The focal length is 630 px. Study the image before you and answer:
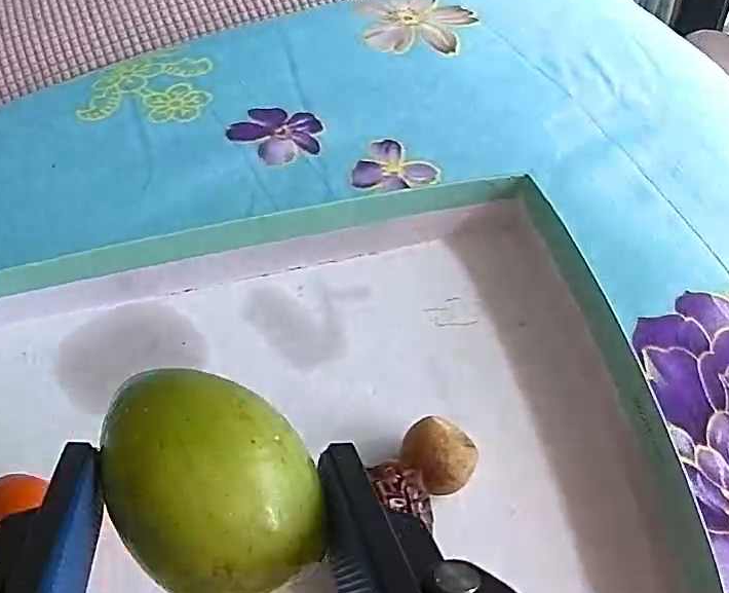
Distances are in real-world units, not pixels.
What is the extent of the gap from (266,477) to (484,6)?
0.383 metres

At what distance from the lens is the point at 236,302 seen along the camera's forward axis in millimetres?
249

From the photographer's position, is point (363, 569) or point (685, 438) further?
point (685, 438)

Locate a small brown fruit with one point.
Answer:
(438, 453)

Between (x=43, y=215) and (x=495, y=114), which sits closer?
(x=43, y=215)

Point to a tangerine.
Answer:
(7, 503)

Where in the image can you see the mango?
(213,503)

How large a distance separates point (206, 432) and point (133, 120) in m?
0.260

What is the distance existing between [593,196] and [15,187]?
28.9 cm

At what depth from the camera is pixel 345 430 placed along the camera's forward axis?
221 mm

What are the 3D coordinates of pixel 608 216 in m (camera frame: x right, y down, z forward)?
(0.118, -0.037, 0.285)

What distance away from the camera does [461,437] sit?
20.1 cm

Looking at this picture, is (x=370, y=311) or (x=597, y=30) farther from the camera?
(x=597, y=30)

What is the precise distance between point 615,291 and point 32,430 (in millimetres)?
245

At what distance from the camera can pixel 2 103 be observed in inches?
13.76

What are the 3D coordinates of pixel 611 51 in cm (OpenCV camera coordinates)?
(16.9, -15.4, 36.9)

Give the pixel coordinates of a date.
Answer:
(403,492)

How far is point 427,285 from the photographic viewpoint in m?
0.260

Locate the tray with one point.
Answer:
(567, 261)

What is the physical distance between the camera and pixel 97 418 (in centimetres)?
21.5

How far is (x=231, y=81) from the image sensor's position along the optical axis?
1.095 feet

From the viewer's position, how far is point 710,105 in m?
0.341
